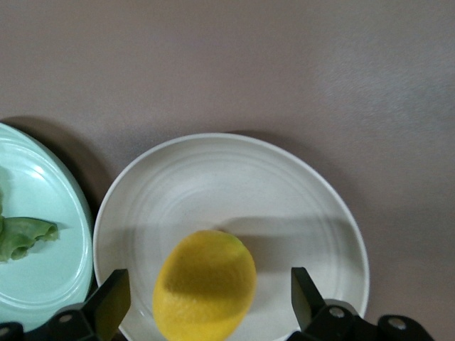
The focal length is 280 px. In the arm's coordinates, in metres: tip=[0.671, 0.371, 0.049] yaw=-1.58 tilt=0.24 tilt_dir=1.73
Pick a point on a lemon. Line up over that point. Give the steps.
Lemon: at (204, 289)
Going straight down, the gripper lands at: (211, 271)
Offset right in the picture ≈ 0.000 m
Offset up in the picture ≈ -0.004 m
Picture right, in the arm's axes = (cos(yaw), sin(yaw)) = (cos(-1.58), sin(-1.58)) = (-0.009, -1.000)
Picture up, in the arm's axes = (-sin(yaw), cos(yaw)) = (1.000, -0.009)
Move = offset right * picture right + offset up * picture up = 0.000 * (-0.009, -1.000) + (-0.004) * (1.000, -0.009) = (-0.004, 0.000) m
New position = tip + move = (0.671, 0.371) + (-0.004, 0.000) = (0.667, 0.371) m
Length of the move = sqrt((-0.004)^2 + 0.000^2) = 0.004 m
Lined up already (within 0.02 m)? 0.004 < 0.02, so yes
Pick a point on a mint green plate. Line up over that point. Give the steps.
Mint green plate: at (46, 280)
Going straight down, the gripper lands at: (211, 271)
Offset right in the picture ≈ -0.173 m
Offset up in the picture ≈ -0.052 m
Picture right, in the arm's axes = (cos(yaw), sin(yaw)) = (cos(-1.58), sin(-1.58)) = (-0.009, -1.000)
Picture up, in the arm's axes = (-sin(yaw), cos(yaw)) = (1.000, -0.009)
Move = offset right * picture right + offset up * picture up = -0.173 * (-0.009, -1.000) + (-0.052) * (1.000, -0.009) = (-0.050, 0.173) m
New position = tip + move = (0.671, 0.371) + (-0.050, 0.173) = (0.621, 0.544) m
Length of the move = sqrt((-0.050)^2 + 0.173^2) = 0.180 m
Lined up already (within 0.02 m)? 0.180 >= 0.02, so no
